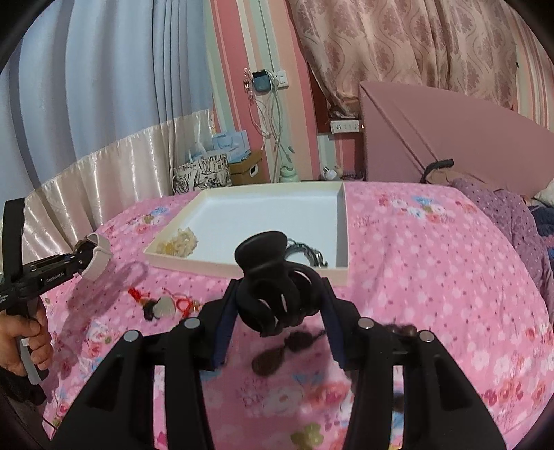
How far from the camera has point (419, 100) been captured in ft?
2.288

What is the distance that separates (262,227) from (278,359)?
9.27 inches

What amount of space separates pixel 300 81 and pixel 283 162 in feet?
1.476

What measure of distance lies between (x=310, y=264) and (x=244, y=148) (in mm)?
930

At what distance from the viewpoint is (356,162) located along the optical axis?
40.91 inches

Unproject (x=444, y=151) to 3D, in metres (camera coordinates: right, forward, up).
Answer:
(0.800, 0.744, 0.367)

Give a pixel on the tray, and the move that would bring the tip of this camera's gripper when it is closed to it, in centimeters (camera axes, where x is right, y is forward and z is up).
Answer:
(222, 268), offset (-7.4, 14.4, -1.7)

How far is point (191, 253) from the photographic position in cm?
34.4

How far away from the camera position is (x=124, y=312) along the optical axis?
0.245 meters

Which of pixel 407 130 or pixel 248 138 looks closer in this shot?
pixel 407 130

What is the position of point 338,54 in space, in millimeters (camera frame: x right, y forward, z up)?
(283, 716, 801)

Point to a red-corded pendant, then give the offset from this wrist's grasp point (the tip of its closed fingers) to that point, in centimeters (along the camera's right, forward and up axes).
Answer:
(163, 305), offset (-15.5, 11.6, -6.8)

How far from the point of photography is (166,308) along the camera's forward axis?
0.242 meters

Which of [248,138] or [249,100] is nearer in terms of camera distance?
[249,100]

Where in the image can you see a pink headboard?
[450,138]

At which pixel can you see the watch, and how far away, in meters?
(96, 257), 0.174 meters

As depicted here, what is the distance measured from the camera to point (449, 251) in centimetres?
23.7

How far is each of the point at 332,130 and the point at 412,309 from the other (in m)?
0.929

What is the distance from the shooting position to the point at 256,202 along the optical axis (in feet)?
1.501

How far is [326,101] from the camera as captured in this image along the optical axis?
35.05 inches

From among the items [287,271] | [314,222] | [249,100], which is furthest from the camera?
[249,100]
